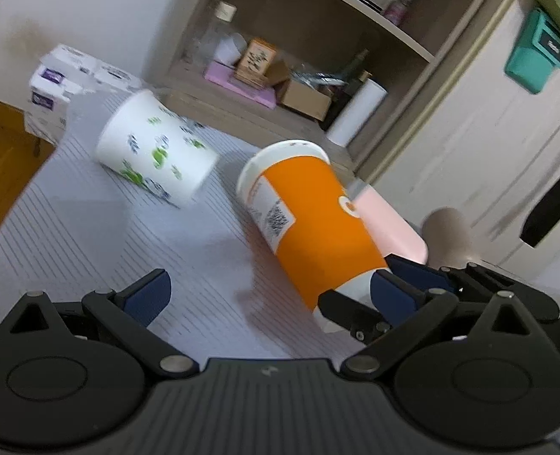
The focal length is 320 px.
distance from camera to the surface at (381, 170)? Tell me briefly.
About 0.658 m from the camera.
distance from camera to the surface at (168, 219)? Tell me briefly.
About 0.234 m from the camera.
distance from camera to the surface at (83, 221)? Tell me briefly.
About 0.188 m from the camera.
distance from camera to the surface at (238, 153)? Tell me briefly.
About 0.338 m from the camera.
distance from camera to the surface at (160, 108)? Tell me briefly.
About 0.212 m from the camera.
distance from camera to the surface at (497, 113)? Tell me briefly.
About 0.545 m from the camera.
Depth to the surface at (434, 29), please. Tell me briefly.
About 0.541 m.
